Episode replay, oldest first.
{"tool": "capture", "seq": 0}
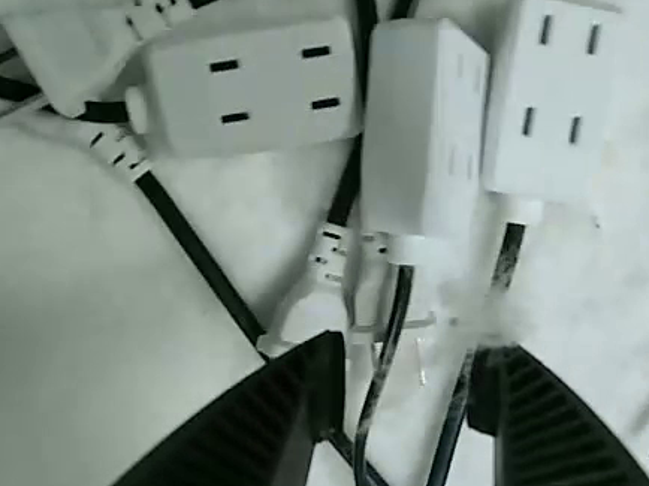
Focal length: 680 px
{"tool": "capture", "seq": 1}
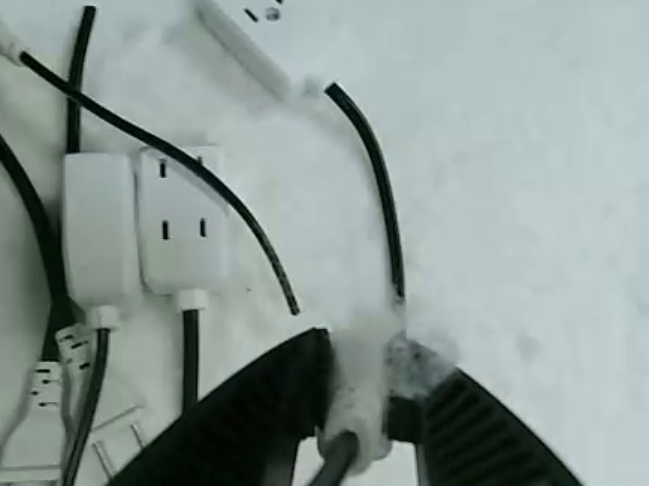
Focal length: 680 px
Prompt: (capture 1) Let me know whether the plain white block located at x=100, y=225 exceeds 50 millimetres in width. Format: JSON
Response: {"result": false}

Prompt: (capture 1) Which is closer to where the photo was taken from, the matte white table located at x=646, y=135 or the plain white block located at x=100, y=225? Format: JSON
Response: {"result": "plain white block"}

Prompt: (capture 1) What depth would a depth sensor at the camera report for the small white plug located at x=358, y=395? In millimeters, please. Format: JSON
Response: {"result_mm": 120}

